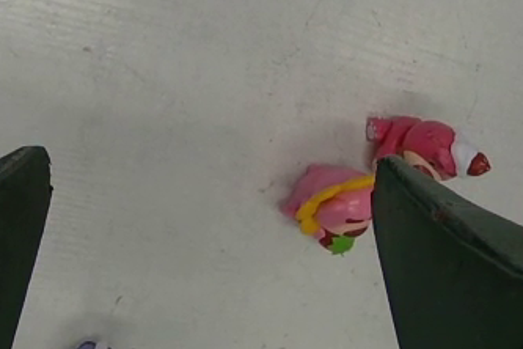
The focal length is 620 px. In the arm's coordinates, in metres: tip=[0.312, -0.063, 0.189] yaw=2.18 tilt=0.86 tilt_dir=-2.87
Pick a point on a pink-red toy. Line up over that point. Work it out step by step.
Pink-red toy: pixel (329, 202)
Spot straight below the gripper: (97, 99)
Offset right in the image ≈ 0.109 m
Offset up in the image ≈ -0.050 m
Image right, in the arm's axes = (cos(yaw), sin(yaw)) = (cos(2.18), sin(2.18)) = (-0.572, 0.820)
Image up, in the arm's axes = (-sin(yaw), cos(yaw)) = (-0.820, -0.572)
Move = offset right × image right + offset up × image up = 0.109 × (-0.572, 0.820) + (-0.050) × (-0.820, -0.572) = (-0.021, 0.118) m
Goal = tip + move = (0.312, -0.063) + (-0.021, 0.118) = (0.291, 0.055) m
Distance to move = √((-0.021)² + 0.118²) = 0.120 m
Lined up before the move (within 0.02 m)? 0.120 ≥ 0.02, so no
